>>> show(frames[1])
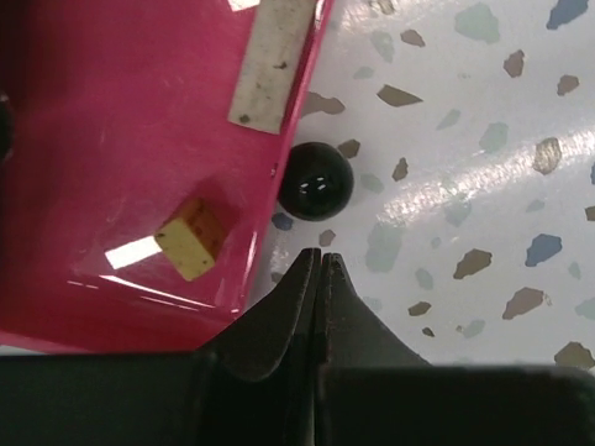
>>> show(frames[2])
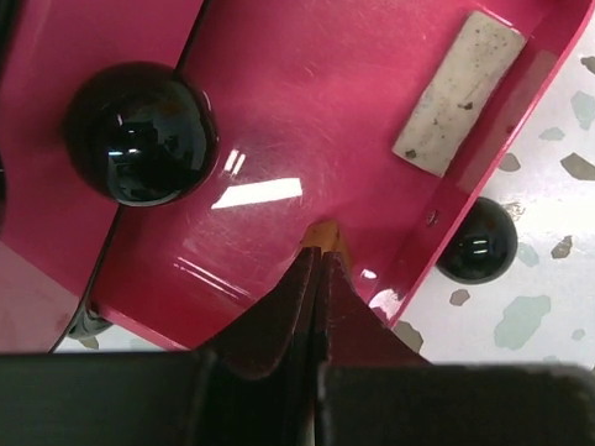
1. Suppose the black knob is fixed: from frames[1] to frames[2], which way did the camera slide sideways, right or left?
right
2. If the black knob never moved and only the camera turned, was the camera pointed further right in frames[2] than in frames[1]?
yes
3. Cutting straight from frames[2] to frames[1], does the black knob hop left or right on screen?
right
